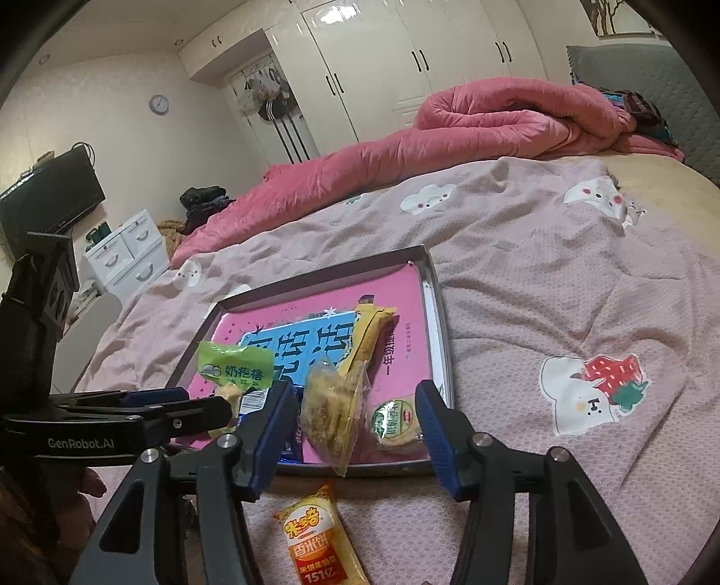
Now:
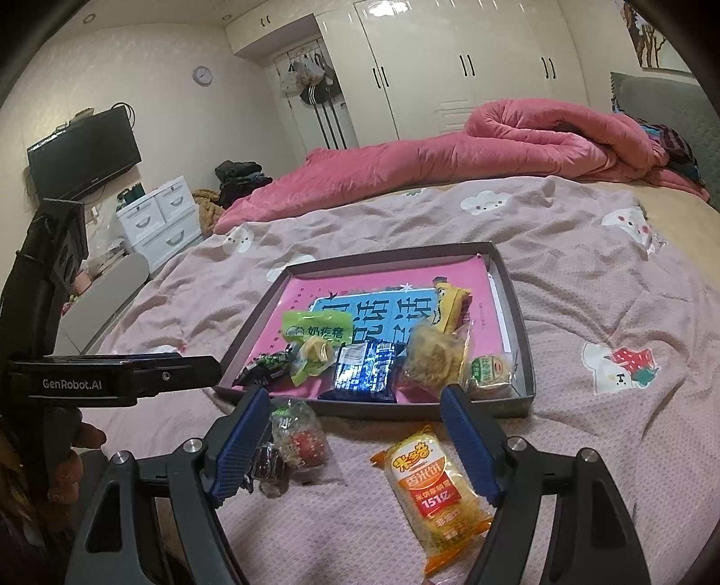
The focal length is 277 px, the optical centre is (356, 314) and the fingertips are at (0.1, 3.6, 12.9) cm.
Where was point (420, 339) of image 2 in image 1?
[309, 388]
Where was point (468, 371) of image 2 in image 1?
[365, 425]
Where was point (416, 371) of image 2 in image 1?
[306, 426]
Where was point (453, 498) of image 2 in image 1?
[337, 576]
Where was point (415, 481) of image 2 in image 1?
[302, 550]
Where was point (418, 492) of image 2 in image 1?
[303, 564]
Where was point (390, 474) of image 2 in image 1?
[285, 537]
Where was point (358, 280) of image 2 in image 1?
[285, 308]
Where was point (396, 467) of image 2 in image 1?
[287, 532]
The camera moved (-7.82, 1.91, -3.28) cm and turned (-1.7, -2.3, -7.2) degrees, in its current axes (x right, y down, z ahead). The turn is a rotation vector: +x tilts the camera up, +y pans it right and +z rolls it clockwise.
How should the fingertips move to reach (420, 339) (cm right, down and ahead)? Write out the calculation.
Same point in image 1: (309, 388)
Lens distortion: small
Without the rotation = (309, 388) rotated by (1.7, 2.3, 7.2) degrees = (312, 373)
Shift in x = 312 - 420 = -108 px
Pixels from centre = 312 - 356 = -44 px
Depth = (focal length · move right - pixels from centre · move ahead) / shift = (277 · (-7.82) - (-44) · (-3.28)) / (-108) = (-2166.14 - 144.32) / (-108) = -2310.46 / (-108) = 21.4 cm
Right of the camera = (x - centre x) · depth / focal length = (420 - 356) · 21.4 / 277 = 4.9 cm
Down from the camera = (y - centre y) · depth / focal length = (339 - 314) · 21.4 / 277 = 1.9 cm
Offset = (right, down, depth) - fingertips = (4.9, 1.9, 21.4) - (0.1, 3.6, 12.9) = (4.8, -1.7, 8.5) cm
Is that point where the fingertips would close? no
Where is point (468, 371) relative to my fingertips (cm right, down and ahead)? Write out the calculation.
Same point in image 1: (365, 425)
Lens distortion: too large to triangulate
Depth by eye ≈ 18.4 cm
Right of the camera ≈ 8.0 cm
Down from the camera ≈ 4.0 cm
Offset = (right, down, depth) - fingertips = (8.0, 4.0, 18.4) - (0.1, 3.6, 12.9) = (7.9, 0.4, 5.5) cm
Is that point where the fingertips would close? no
